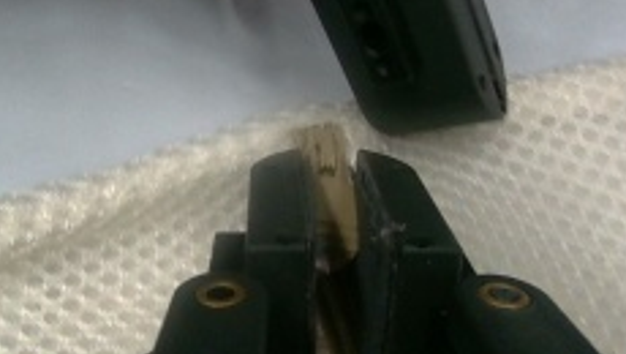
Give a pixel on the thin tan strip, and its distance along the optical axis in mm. 325,167, 100 millimeters
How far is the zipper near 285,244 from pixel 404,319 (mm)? Zipper not visible
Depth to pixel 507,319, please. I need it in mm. 65
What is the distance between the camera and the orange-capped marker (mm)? No orange-capped marker visible
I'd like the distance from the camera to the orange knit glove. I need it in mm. Not in the image
